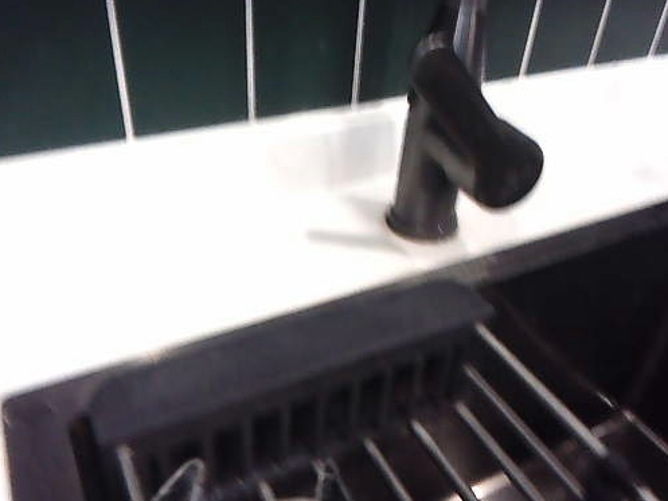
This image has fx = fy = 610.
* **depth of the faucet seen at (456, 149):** 0.331 m
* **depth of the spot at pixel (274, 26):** 0.366 m
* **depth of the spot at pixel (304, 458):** 0.326 m
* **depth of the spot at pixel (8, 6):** 0.301 m
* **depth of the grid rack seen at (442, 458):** 0.338 m
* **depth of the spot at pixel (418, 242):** 0.395 m
